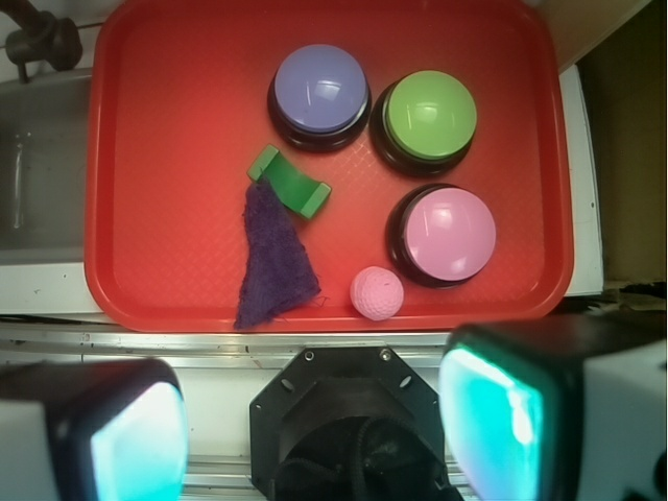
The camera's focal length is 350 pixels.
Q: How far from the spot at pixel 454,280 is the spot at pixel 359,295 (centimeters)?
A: 7.2
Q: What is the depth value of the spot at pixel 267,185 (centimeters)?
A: 26.8
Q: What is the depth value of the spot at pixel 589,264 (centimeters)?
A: 29.5
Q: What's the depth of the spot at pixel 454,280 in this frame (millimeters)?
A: 255
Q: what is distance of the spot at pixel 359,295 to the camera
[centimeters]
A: 25.6
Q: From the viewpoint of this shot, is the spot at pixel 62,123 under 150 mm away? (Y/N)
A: N.
